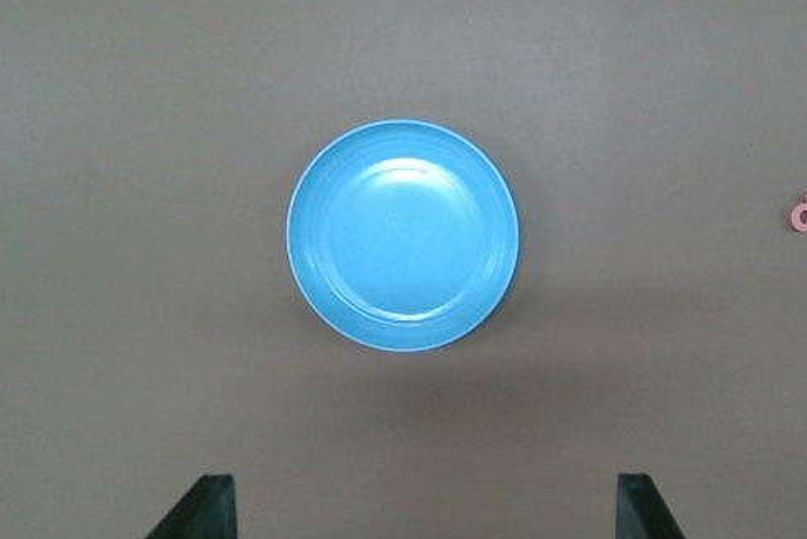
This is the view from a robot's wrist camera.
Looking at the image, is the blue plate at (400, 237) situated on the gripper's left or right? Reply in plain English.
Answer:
Going by the photo, left.
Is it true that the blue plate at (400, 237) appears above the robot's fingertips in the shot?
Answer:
Yes.
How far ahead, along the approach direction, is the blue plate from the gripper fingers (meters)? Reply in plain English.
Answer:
0.407 m from the fingertips.
